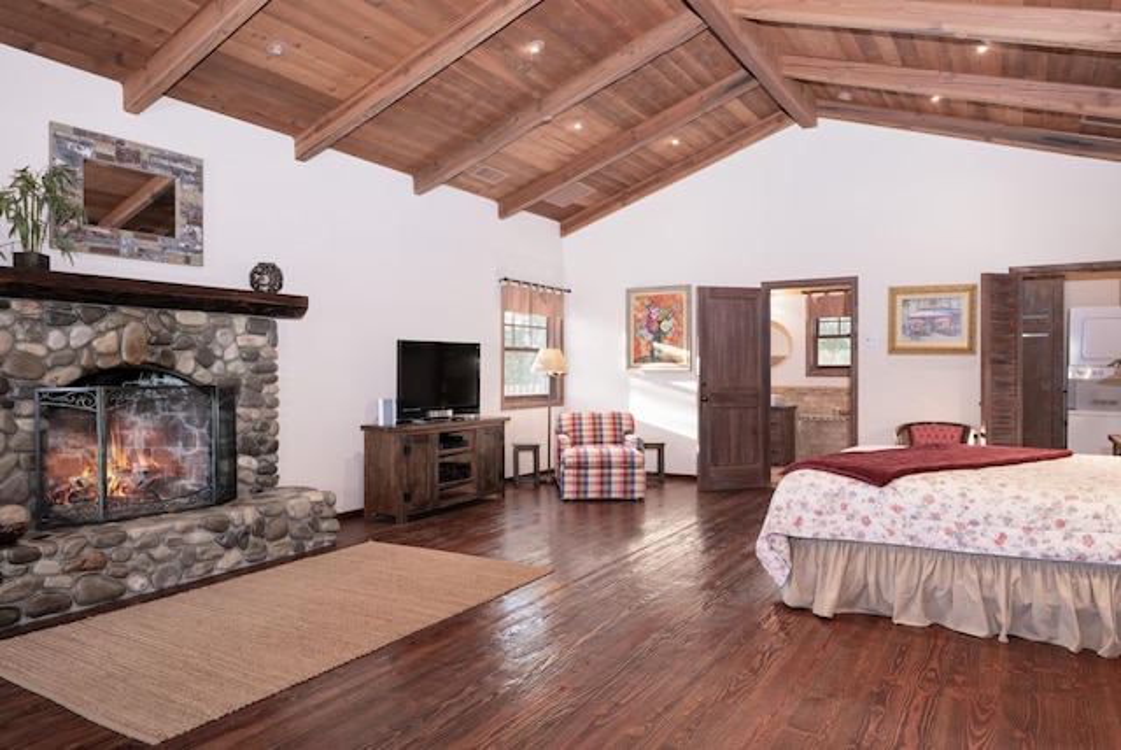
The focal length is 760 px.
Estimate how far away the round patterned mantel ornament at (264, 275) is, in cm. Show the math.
Edge pixels: (248, 277), (283, 277)
Physical size ~ 23.9 cm
Size in the image = 283 - 248 = 35 px
Distance from the camera = focal length * physical size / size in the image = 760 * 23.9 / 35 = 519.0 cm
